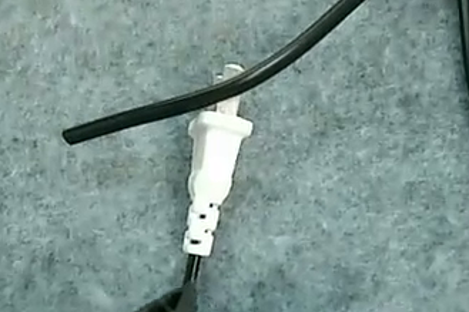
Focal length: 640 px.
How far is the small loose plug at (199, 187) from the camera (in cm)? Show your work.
Real span ≈ 4.0 cm
Edges: (183, 237), (229, 100)
Apparent span = √((229 - 183)² + (237 - 100)²) = 145 px
Distance from the camera = focal length × real span / apparent span = 640 × 4.0 / 145 = 17.7 cm
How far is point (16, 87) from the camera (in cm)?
20.7
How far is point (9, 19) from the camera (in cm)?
21.3
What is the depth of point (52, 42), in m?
0.208
